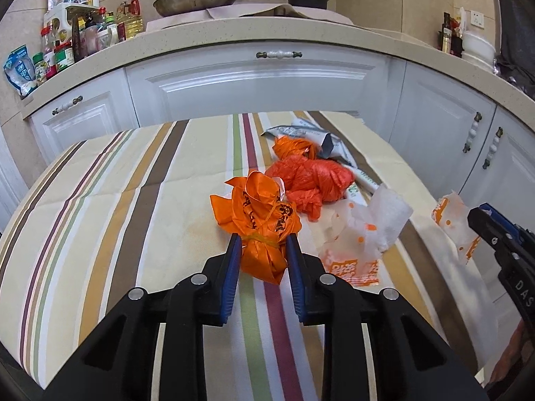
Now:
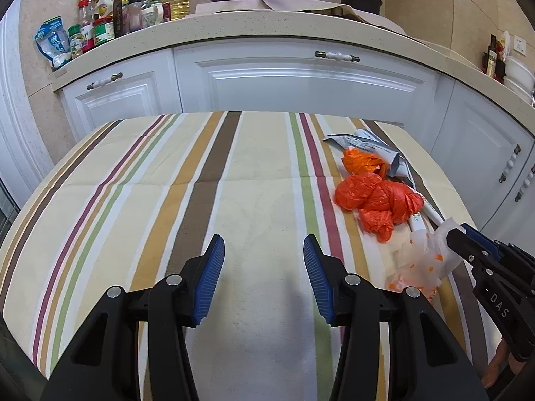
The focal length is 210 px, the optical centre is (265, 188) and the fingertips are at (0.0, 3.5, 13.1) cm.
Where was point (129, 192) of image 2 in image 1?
[89, 203]
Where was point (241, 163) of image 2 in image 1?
[182, 164]
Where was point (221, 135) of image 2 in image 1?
[168, 142]
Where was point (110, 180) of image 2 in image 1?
[75, 195]
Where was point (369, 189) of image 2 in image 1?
[292, 170]
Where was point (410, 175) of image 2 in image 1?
[348, 154]
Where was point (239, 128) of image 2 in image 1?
[185, 135]
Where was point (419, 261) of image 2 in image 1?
[344, 232]
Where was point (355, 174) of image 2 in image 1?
[282, 159]
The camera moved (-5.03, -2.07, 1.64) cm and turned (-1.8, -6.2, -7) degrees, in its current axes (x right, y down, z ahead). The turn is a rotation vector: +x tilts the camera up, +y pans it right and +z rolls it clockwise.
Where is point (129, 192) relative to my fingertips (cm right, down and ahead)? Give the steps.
Match in image 1: (89, 203)
Lens distortion: too large to triangulate
Depth by eye ≈ 23.3 cm
Right of the camera ≈ -17.7 cm
Down from the camera ≈ 0.5 cm
From the fingertips = (right, down, depth) - fingertips = (-17.7, 0.5, 23.3) - (0.0, 3.5, 13.1) = (-17.7, -3.0, 10.2) cm
Between the fingers? no
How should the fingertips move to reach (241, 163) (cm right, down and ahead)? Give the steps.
Match in image 1: (182, 164)
Lens distortion: too large to triangulate
Depth by eye ≈ 27.6 cm
Right of the camera = (x - centre x) * depth / focal length = (241 - 265) * 27.6 / 210 = -3.2 cm
Down from the camera = (y - centre y) * depth / focal length = (163 - 188) * 27.6 / 210 = -3.3 cm
From the fingertips = (right, down, depth) - fingertips = (-3.2, -3.3, 27.6) - (0.0, 3.5, 13.1) = (-3.2, -6.8, 14.5) cm
Between the fingers? no
